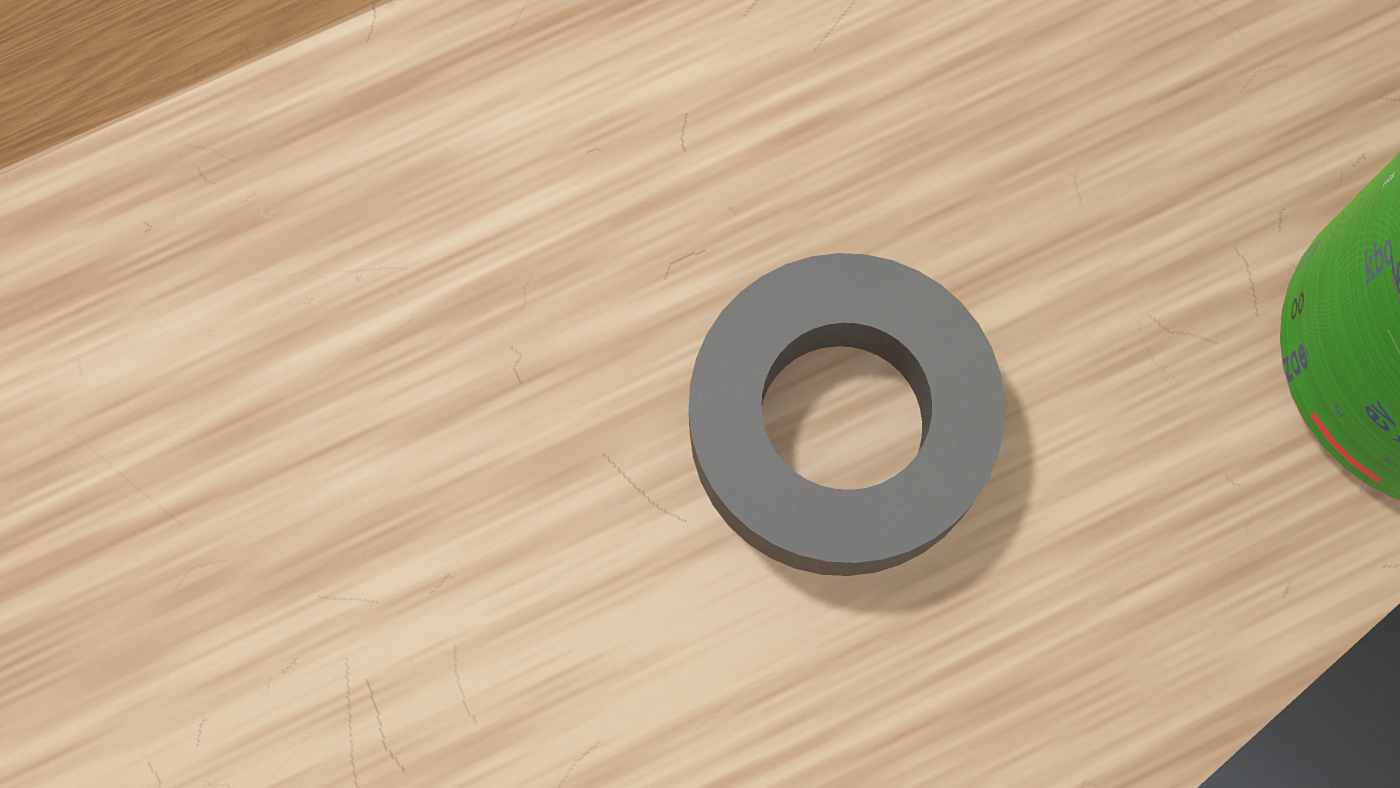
(1) Is the roll of tape at (884, 328)'s width under 3 centimetres?
Solution: no
(2) Tell me the distance from the viewpoint to the roll of tape at (884, 328). Round it. Say it as you would aloud.
Solution: thirty-nine centimetres
